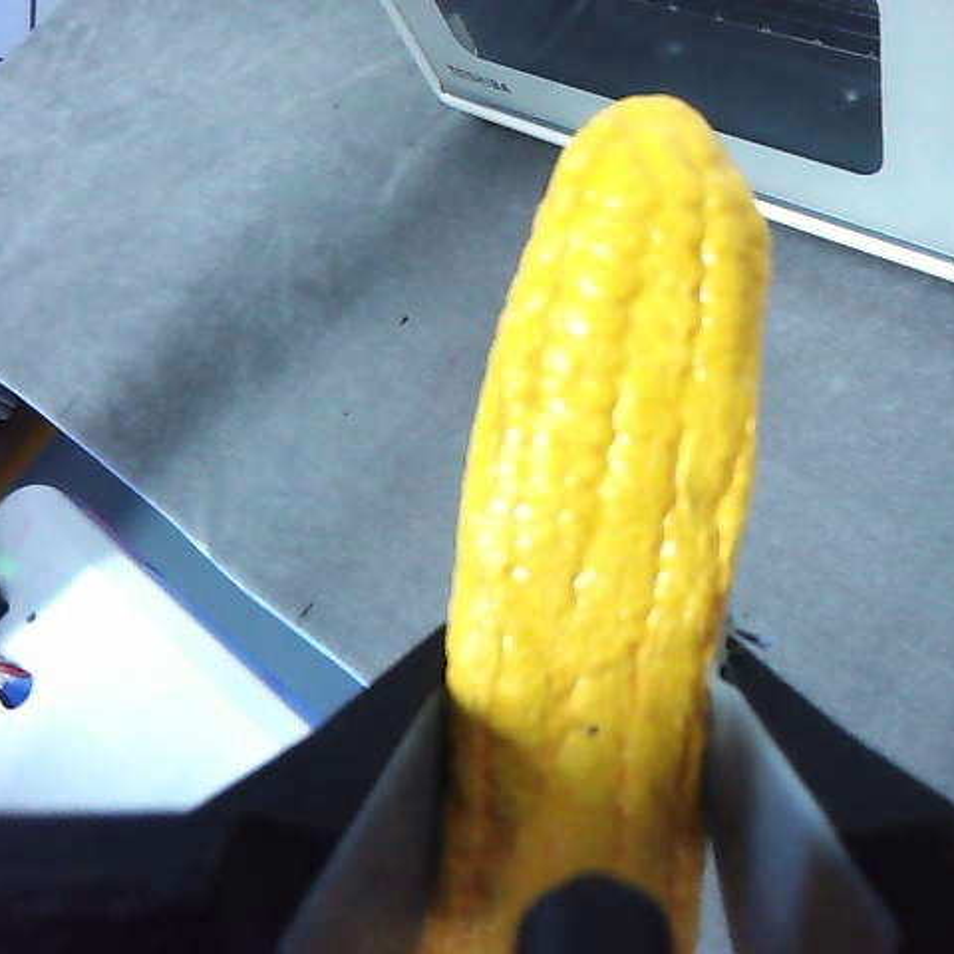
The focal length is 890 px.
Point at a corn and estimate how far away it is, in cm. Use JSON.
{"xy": [617, 479], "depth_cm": 10.3}
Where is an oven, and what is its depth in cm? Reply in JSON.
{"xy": [923, 138], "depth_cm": 30.3}
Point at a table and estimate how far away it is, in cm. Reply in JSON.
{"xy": [227, 301], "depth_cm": 52.2}
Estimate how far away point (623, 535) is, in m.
0.103
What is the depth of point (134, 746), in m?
0.420
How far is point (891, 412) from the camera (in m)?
0.377
